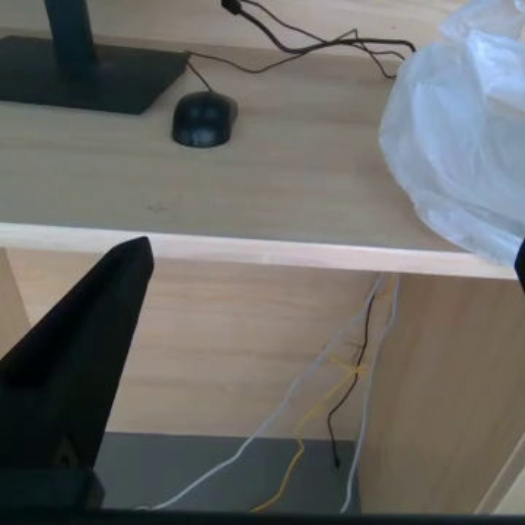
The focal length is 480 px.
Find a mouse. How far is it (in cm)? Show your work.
Location: (203, 118)
Edges: (173, 116), (234, 122)
Span in pixels = sqrt((234 - 173)^2 + (122 - 116)^2) = 61 px
Actual span: about 5.1 cm
Distance = focal length * actual span / span in pixels = 480 * 5.1 / 61 = 40.1 cm
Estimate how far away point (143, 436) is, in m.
1.150
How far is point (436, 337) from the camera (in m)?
0.671
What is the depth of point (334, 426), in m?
1.114
